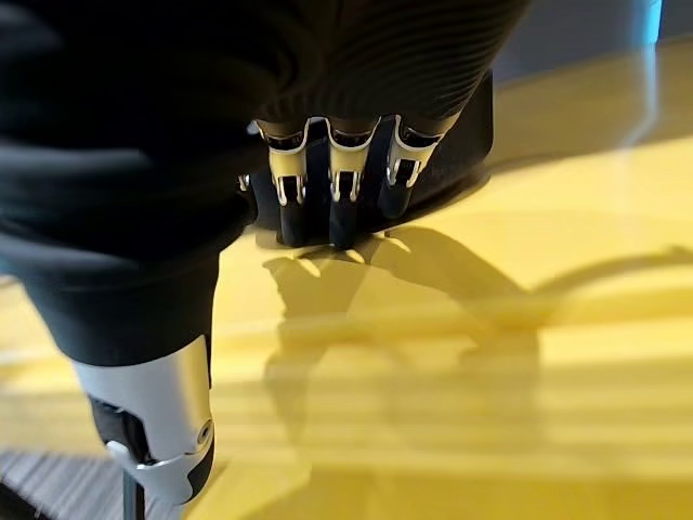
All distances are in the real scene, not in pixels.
Tell me the distance between pixel x=599, y=132 and pixel x=169, y=364.
Answer:
178 millimeters
Now determine: pixel x=599, y=132 or pixel x=429, y=74, which is farther from the camera?
Answer:
pixel x=599, y=132
Which of these is closer to the viewer: pixel x=169, y=364 or pixel x=206, y=442?
Answer:
pixel x=169, y=364
Taking depth into account, what's the distance between pixel x=592, y=164 and pixel x=153, y=470?
Answer:
172 millimeters
Pixel x=153, y=470 or pixel x=412, y=180, farther from camera?
Answer:
pixel x=412, y=180
